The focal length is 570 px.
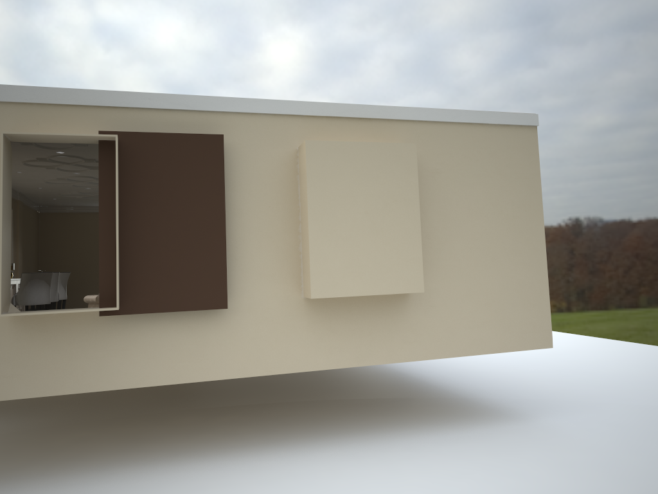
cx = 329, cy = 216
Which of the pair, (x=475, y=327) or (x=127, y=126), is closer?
(x=127, y=126)

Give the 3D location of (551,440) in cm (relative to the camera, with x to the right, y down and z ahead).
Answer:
(198, 200, 509)

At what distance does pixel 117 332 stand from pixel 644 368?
730 cm

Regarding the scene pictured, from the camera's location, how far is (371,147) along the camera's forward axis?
16.7ft

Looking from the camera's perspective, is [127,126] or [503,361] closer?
[127,126]

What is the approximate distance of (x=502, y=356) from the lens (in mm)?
9692

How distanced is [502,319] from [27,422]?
5390 mm

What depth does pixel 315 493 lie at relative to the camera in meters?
4.12

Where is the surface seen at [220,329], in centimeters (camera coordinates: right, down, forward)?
(-92, 96, 482)

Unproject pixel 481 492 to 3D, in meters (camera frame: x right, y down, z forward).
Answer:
(1.08, 1.95, 4.02)

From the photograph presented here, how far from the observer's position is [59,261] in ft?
40.1

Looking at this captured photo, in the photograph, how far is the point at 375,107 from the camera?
5426 mm

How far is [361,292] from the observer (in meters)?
4.93

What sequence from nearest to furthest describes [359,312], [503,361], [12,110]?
1. [12,110]
2. [359,312]
3. [503,361]

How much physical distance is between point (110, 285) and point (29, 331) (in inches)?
27.4

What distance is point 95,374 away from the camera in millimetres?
4505

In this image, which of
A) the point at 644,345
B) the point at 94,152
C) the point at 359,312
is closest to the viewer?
the point at 359,312

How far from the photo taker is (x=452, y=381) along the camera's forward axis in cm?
781

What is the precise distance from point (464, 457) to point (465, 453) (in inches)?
3.9

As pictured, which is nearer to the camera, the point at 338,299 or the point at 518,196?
the point at 338,299

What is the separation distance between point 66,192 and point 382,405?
6959mm

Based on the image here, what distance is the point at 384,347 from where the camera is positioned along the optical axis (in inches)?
206

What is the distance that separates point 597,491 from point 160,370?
11.1ft
